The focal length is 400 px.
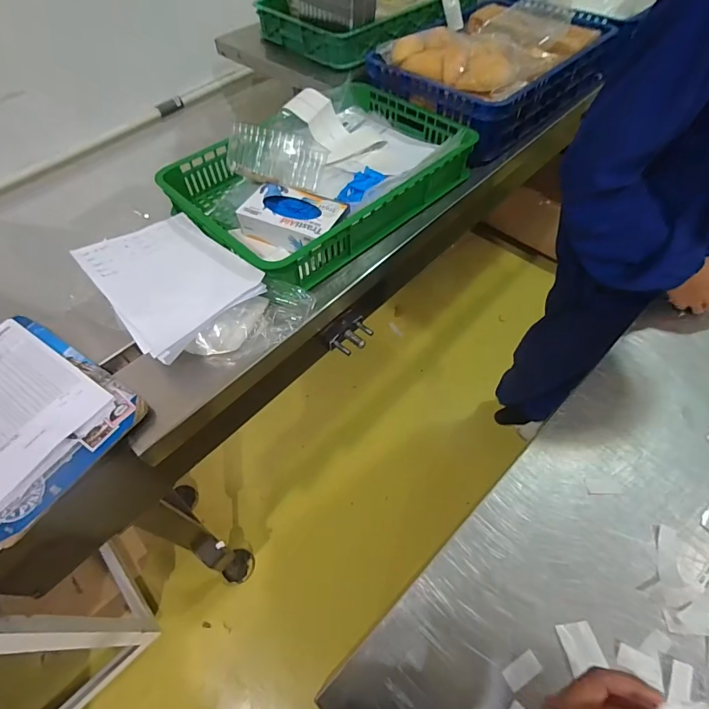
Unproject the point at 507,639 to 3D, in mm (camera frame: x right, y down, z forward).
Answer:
(184, 344, 480)

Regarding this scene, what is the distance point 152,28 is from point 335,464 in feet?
5.45

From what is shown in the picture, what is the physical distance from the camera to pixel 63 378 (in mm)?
606

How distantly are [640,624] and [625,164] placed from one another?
2.029 feet

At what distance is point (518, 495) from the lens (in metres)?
0.58

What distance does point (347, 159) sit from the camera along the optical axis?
0.95 m

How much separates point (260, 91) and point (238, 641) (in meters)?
1.90

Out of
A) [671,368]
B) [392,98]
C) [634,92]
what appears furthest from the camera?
[392,98]

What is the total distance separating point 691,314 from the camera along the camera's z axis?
0.73m

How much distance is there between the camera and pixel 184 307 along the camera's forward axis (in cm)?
66.3

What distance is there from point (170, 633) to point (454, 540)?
1085mm

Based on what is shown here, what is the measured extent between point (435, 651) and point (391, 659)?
5.4 cm

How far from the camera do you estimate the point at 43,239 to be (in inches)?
51.33

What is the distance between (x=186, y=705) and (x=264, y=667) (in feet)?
0.72

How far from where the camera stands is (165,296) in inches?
26.60

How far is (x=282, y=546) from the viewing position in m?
1.31

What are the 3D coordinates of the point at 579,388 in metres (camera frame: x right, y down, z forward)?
(0.377, 0.058, 0.669)

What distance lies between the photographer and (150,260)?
28.39 inches

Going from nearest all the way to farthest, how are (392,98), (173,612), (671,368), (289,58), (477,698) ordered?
(477,698) → (671,368) → (392,98) → (289,58) → (173,612)

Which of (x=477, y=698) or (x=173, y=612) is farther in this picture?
(x=173, y=612)

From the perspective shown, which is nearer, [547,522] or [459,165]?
[547,522]

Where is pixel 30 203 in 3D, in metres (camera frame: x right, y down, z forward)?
(-1.032, -0.480, 1.268)

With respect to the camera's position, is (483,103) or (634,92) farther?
(483,103)
